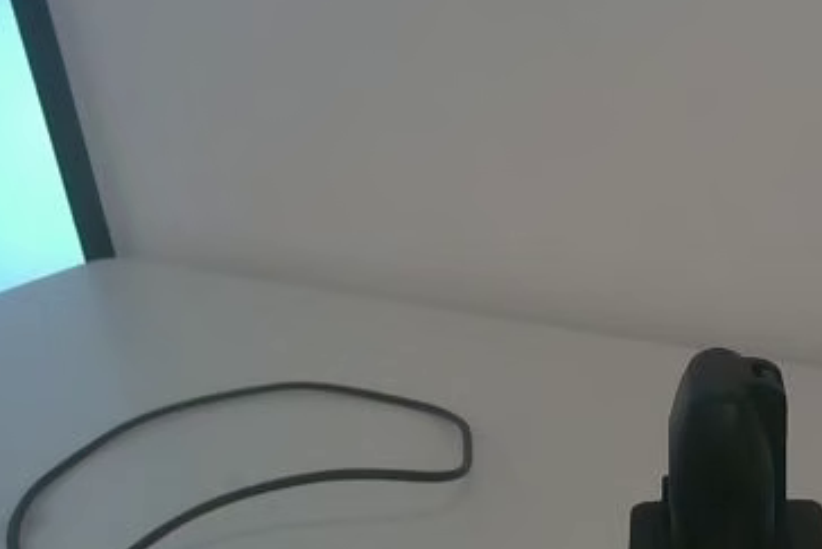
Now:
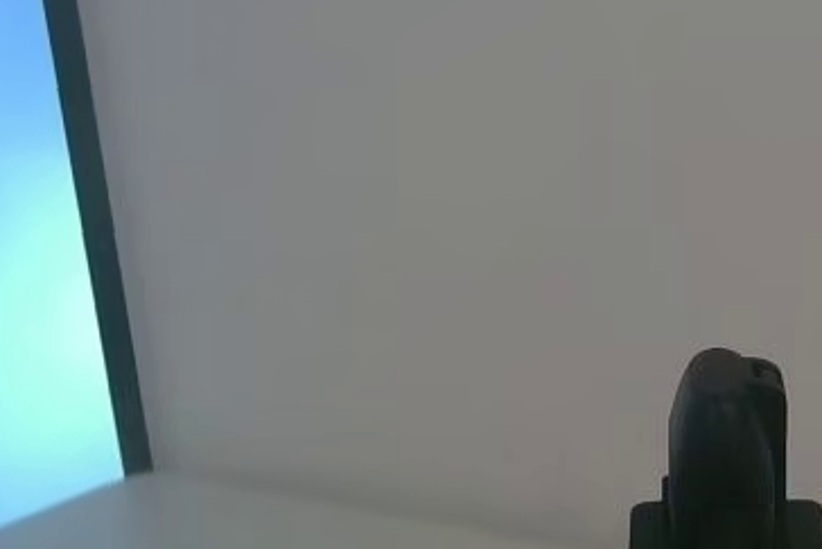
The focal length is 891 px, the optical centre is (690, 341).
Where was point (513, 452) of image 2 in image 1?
[491, 240]
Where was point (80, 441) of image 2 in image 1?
[37, 233]
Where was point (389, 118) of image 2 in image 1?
out of view
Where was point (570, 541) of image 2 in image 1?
[551, 329]
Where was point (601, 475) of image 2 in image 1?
[584, 263]
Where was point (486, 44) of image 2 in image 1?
out of view
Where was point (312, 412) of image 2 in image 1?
[279, 199]
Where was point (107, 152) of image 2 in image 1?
out of view
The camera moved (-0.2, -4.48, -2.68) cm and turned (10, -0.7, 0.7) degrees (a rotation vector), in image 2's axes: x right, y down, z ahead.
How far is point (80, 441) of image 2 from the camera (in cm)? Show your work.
In image 1: (37, 233)
Lens distortion: too large to triangulate
Depth by eye ≈ 80.5 cm
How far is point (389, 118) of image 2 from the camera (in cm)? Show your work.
In image 1: out of view, so can't triangulate
Depth by eye ≈ 64.3 cm
